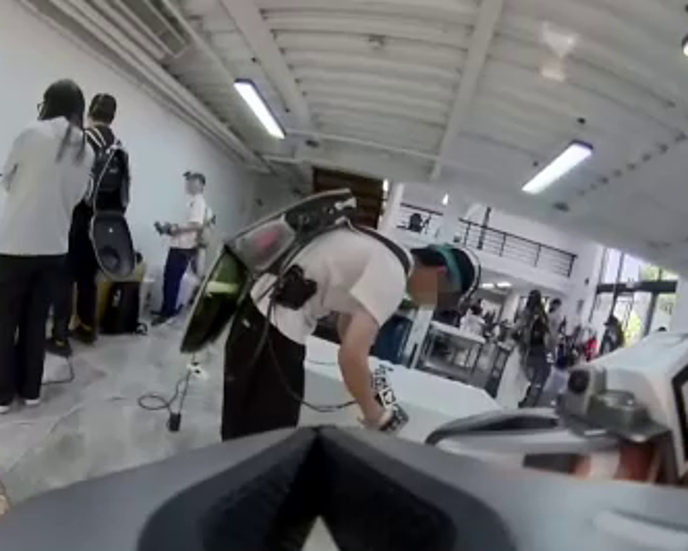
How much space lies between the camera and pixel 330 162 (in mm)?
4094

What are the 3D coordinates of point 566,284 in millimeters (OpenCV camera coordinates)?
(3982, 157, 5034)

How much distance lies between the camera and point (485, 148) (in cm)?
312.8

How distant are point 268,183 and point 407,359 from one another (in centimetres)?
328.7

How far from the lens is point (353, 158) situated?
4.057 meters

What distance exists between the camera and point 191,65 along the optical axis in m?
2.680

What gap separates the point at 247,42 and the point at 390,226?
125.03 inches

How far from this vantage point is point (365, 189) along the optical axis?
15.255 feet

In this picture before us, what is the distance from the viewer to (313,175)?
4557 mm

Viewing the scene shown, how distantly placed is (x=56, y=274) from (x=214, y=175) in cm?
336.0

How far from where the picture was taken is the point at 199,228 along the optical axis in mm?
2962

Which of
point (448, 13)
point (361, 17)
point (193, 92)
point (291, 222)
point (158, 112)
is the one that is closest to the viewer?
point (291, 222)

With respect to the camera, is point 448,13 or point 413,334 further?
point 413,334

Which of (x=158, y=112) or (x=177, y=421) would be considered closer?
(x=177, y=421)

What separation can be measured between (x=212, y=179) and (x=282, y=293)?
3785 mm

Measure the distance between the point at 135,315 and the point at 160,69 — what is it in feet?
7.726

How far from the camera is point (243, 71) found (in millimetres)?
2743

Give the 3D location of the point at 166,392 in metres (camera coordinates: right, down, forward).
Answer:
(-1.108, 0.749, 1.707)

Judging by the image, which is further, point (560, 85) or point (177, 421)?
point (560, 85)

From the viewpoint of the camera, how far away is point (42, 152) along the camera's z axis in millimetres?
862

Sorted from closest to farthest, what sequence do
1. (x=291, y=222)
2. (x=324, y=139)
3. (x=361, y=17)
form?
(x=291, y=222)
(x=361, y=17)
(x=324, y=139)

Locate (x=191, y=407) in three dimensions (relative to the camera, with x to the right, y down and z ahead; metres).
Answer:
(-0.913, 0.809, 1.669)

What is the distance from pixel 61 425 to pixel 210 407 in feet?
2.896
